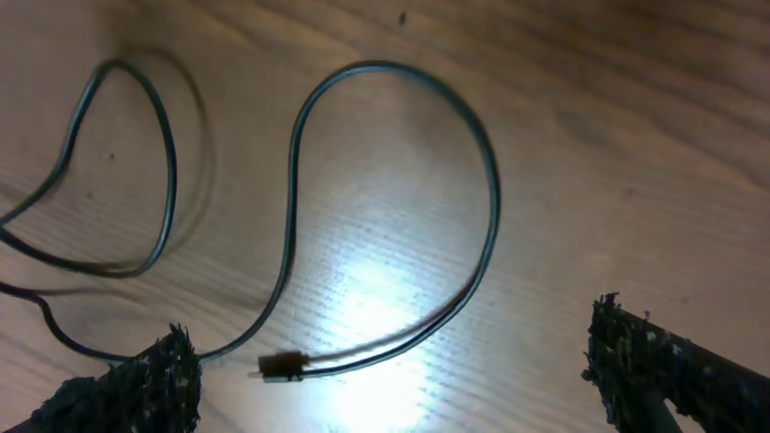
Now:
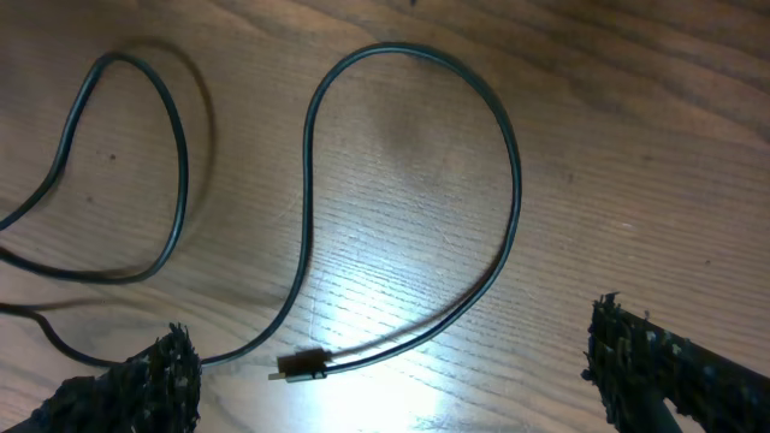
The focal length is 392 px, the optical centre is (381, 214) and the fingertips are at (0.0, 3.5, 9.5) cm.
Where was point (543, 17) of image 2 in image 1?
[531, 44]
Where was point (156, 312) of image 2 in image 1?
[149, 306]
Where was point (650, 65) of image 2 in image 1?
[638, 99]
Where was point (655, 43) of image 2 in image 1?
[644, 77]
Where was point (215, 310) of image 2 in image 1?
[203, 309]
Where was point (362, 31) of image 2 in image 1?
[350, 49]
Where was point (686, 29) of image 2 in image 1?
[677, 64]
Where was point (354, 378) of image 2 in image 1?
[330, 383]
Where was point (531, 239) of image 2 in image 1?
[507, 266]
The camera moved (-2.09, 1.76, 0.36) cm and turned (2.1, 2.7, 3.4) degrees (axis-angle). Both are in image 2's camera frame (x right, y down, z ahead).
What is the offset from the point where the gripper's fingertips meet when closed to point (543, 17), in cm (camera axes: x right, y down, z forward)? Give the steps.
Same point in image 1: (531, 44)
Lens distortion: small
With the camera's turn undone = (531, 44) rotated by (-2.1, -2.7, -3.4) degrees = (499, 56)
Shift in x = 499 − 543 = -44 px
Pixels from centre = 499 − 381 = 118 px
Depth = (focal length × move right − pixels from centre × move ahead) ÷ shift = (392 × (-2.09) − 118 × 0.36) ÷ (-44) = (-819.28 − 42.48) ÷ (-44) = -861.76 ÷ (-44) = 19.6 cm
Right of the camera ≈ 8.2 cm
Down from the camera ≈ -10.0 cm
Offset = (right, down, depth) − fingertips = (8.2, -10.0, 19.6) − (0.0, 3.5, 9.5) = (8.2, -13.5, 10.1) cm
Would the fingertips close on that exact spot? no
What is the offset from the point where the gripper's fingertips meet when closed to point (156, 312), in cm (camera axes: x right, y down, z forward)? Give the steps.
Same point in image 1: (149, 306)
Lens distortion: small
With the camera's turn undone = (149, 306) rotated by (-2.1, -2.7, -3.4) degrees = (127, 339)
Shift in x = 127 − 156 = -29 px
Pixels from centre = 127 − 381 = -254 px
Depth = (focal length × move right − pixels from centre × move ahead) ÷ shift = (392 × (-2.09) − (-254) × 0.36) ÷ (-29) = (-819.28 − (-91.44)) ÷ (-29) = -727.84 ÷ (-29) = 25.1 cm
Right of the camera ≈ -14.6 cm
Down from the camera ≈ 6.4 cm
Offset = (right, down, depth) − fingertips = (-14.6, 6.4, 25.1) − (0.0, 3.5, 9.5) = (-14.6, 2.9, 15.6) cm
Would the fingertips close on that exact spot? no
